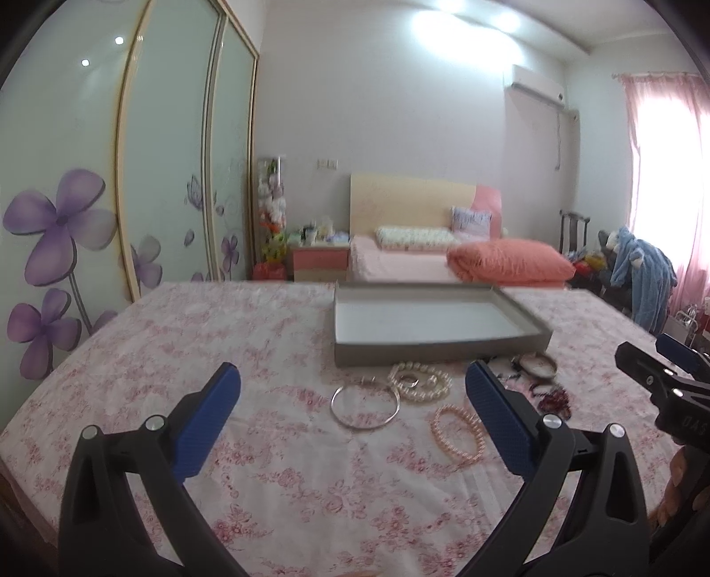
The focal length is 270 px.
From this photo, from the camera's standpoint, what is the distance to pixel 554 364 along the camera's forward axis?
0.991 feet

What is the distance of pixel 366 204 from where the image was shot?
2.264m

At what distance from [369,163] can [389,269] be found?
3.746ft

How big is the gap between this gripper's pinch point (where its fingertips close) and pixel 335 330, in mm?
218

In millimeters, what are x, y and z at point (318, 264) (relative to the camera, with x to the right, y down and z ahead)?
(-279, -195, 2136)

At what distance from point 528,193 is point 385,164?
1605 mm

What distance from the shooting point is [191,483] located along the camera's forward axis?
0.150 m

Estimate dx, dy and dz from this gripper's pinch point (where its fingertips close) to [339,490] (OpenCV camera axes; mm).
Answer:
(-11, 120, 38)

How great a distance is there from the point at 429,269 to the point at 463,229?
876mm

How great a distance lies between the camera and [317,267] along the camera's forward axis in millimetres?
2142

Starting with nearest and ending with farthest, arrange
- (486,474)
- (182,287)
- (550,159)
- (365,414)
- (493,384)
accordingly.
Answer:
(493,384)
(486,474)
(365,414)
(182,287)
(550,159)

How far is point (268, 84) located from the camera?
6.072 ft

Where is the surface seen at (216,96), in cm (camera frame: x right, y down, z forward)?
(-86.9, -122.0, 123.9)

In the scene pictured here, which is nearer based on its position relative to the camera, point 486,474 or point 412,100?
point 486,474

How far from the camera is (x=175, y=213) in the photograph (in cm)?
109.7

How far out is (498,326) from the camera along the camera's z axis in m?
0.411

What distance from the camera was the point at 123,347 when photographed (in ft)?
0.985

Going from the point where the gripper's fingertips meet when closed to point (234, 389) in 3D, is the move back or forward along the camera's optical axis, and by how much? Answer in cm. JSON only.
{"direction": "back", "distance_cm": 3.3}

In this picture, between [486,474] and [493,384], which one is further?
[486,474]

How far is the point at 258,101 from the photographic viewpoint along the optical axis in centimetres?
190.5

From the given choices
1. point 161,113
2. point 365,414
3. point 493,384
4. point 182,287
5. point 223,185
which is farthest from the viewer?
point 223,185

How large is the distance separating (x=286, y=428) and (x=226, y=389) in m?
0.162

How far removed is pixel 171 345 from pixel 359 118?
2.358 meters

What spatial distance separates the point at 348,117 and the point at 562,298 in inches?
87.23

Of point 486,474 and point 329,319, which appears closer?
point 486,474

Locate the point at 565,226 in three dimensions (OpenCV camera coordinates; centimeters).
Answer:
(213.6, -63.5, 209.2)

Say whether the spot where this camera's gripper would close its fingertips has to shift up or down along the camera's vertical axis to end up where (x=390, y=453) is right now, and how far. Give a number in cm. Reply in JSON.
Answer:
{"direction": "down", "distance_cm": 10.8}
